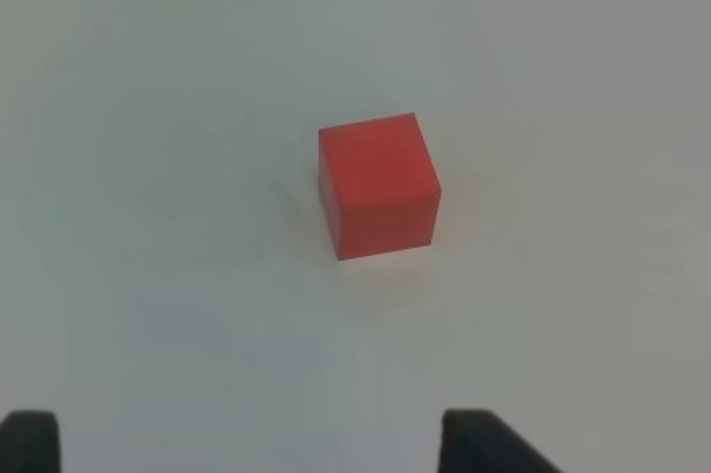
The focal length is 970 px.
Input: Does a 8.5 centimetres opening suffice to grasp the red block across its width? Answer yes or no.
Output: Yes
